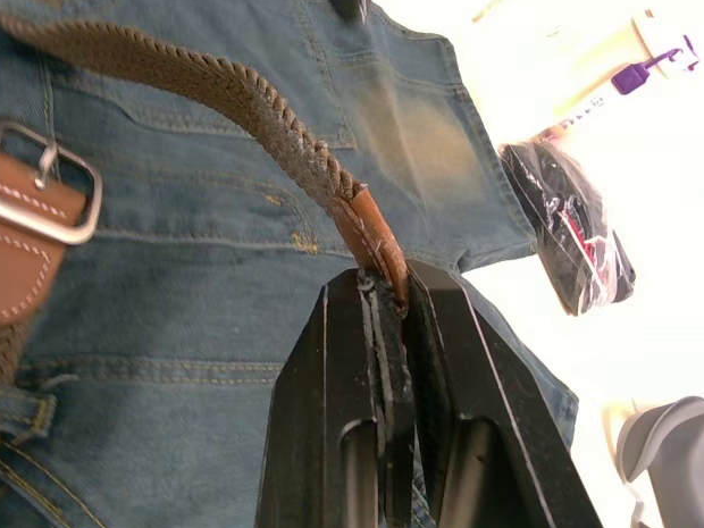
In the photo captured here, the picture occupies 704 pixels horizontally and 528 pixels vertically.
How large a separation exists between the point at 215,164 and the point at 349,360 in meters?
0.195

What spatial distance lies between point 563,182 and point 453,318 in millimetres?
493

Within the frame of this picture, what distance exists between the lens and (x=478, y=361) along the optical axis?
2.52 inches

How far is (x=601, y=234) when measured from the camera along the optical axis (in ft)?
1.587

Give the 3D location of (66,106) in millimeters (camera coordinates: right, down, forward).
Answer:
(-119, -66, 183)

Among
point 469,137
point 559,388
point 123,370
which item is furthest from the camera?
point 469,137

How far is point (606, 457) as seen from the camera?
408mm

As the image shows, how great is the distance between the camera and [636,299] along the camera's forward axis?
1.691 ft

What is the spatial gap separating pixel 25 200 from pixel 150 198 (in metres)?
0.062

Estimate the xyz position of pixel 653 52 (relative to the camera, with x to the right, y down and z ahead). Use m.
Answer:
(0.319, -0.224, 0.460)

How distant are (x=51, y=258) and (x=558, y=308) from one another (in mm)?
447

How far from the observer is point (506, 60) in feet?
1.698

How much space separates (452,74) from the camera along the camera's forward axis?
0.497 meters

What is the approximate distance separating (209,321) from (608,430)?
41.0 cm

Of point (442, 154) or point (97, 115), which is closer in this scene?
point (97, 115)

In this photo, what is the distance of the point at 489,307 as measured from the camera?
37.3 cm

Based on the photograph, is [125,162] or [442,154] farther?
[442,154]

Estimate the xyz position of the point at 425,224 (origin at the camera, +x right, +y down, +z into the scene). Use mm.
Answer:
(59, -32, 359)

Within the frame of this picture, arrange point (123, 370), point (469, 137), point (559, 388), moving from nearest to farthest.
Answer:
point (123, 370) → point (559, 388) → point (469, 137)

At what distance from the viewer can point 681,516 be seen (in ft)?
1.388

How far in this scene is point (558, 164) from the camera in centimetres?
51.0

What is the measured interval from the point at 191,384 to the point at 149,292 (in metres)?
0.042

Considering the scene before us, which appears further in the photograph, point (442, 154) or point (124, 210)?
point (442, 154)
